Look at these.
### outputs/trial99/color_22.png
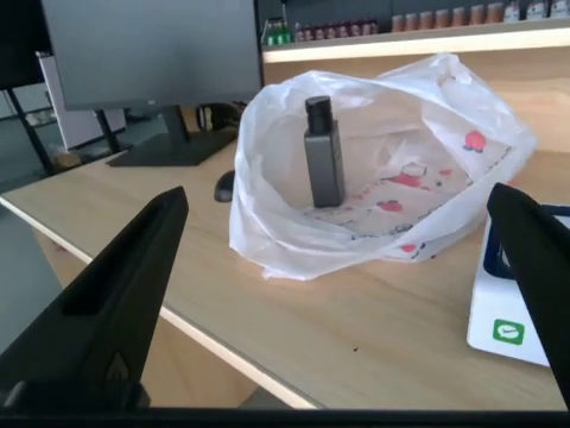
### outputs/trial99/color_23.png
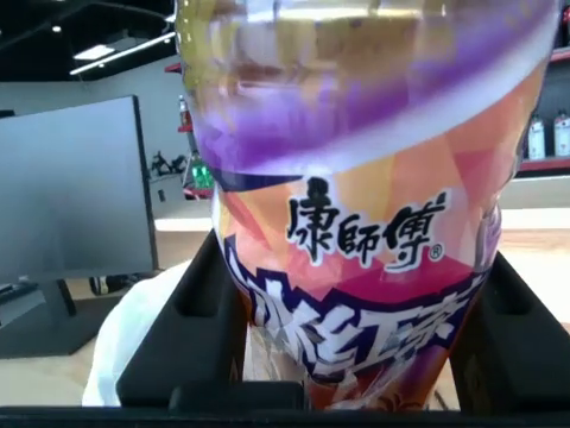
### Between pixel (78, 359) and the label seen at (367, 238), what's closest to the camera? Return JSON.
{"value": "label seen at (367, 238)"}

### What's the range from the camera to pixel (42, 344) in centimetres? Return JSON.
{"value_cm": 69.0}

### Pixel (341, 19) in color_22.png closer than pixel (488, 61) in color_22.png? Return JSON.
{"value": false}

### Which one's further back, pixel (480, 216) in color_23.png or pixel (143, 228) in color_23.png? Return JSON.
{"value": "pixel (143, 228) in color_23.png"}

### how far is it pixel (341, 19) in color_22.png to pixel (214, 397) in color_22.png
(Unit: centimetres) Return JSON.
{"value_cm": 198.3}

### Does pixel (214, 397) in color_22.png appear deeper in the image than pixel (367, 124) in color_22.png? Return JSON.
{"value": true}

